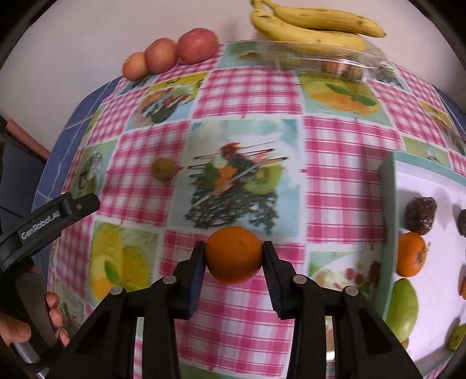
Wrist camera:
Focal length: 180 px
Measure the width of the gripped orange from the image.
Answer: 3.4 centimeters
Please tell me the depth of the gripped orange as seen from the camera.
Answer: 9.5 centimeters
